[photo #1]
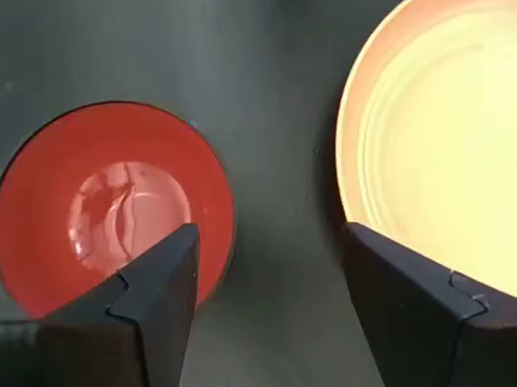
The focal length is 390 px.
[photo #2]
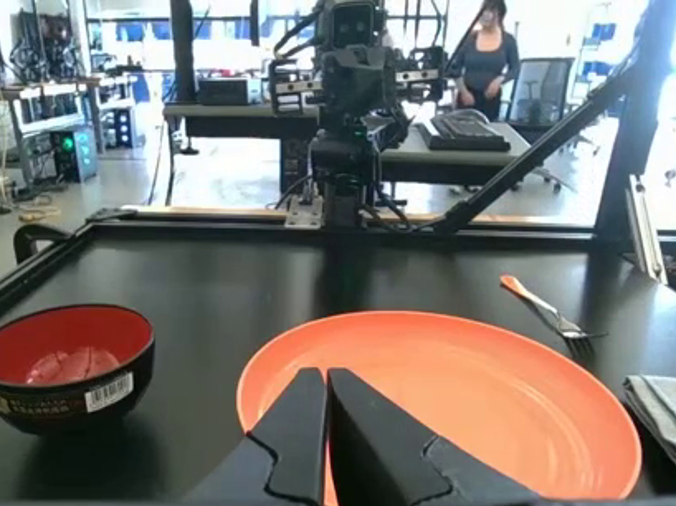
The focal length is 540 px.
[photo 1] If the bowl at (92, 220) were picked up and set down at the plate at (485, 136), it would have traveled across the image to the right.
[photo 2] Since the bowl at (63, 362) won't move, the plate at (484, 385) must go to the left in the image to meet it.
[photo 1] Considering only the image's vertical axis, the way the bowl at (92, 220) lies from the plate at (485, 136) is down.
